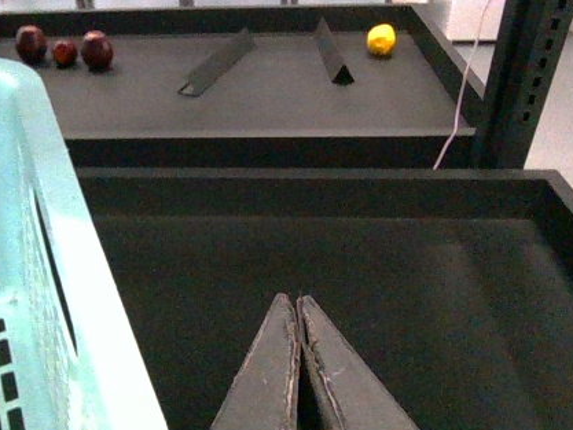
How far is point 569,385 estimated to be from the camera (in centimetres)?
58.2

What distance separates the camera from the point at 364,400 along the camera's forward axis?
7.3 centimetres

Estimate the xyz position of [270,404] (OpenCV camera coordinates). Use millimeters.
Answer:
(-2, 24, 72)

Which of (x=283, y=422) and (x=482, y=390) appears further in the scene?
(x=482, y=390)

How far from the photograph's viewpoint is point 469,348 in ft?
2.029

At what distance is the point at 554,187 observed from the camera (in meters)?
0.755

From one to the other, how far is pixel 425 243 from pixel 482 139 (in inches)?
7.50

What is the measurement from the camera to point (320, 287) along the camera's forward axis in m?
0.687

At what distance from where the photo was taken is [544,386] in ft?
1.900

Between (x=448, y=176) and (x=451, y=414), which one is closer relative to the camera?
(x=451, y=414)

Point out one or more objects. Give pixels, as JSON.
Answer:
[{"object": "dark bin", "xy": [360, 257]}]

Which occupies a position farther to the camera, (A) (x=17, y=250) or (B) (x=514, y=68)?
(B) (x=514, y=68)

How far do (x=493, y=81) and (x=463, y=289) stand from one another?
297 mm

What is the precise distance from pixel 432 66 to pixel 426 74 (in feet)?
0.160

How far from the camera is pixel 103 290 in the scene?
0.685 ft

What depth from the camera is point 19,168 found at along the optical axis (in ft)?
1.048

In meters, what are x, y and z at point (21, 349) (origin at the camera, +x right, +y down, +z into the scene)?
(-0.188, 0.096, 0.379)

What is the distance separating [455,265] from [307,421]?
0.677m
